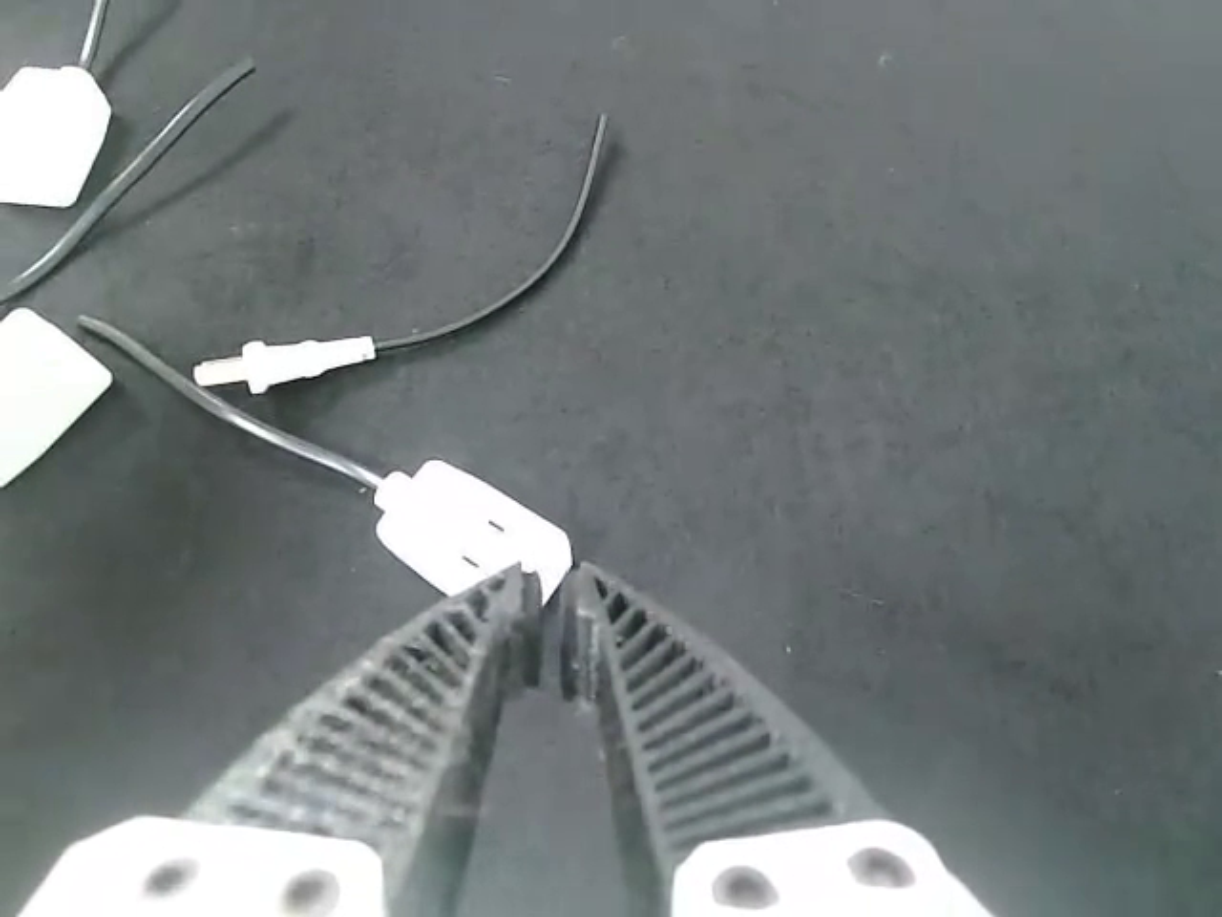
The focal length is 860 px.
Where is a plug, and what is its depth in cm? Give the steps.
Location: (447, 524)
Edges: (438, 586), (496, 492)
Span in pixels = √((496 - 438)² + (586 - 492)²) = 110 px
Actual span ≈ 3.0 cm
Distance from the camera = focal length · actual span / span in pixels = 860 · 3.0 / 110 = 23.5 cm
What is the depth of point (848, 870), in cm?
7.4
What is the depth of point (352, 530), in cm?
25.4
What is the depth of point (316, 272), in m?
0.29
